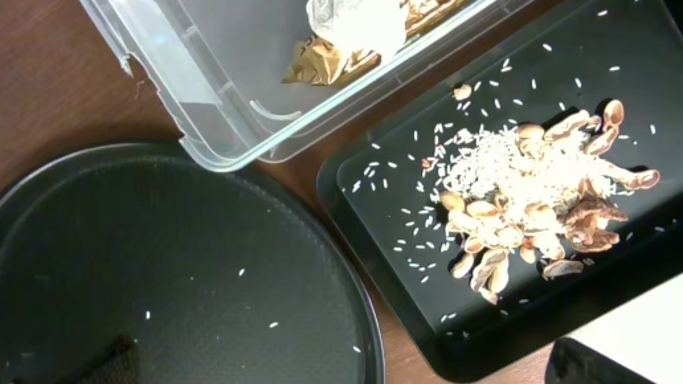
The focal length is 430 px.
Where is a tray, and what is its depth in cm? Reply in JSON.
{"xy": [630, 37], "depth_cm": 28.8}
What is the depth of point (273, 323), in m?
0.342
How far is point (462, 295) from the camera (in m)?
0.325
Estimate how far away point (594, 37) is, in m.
0.290
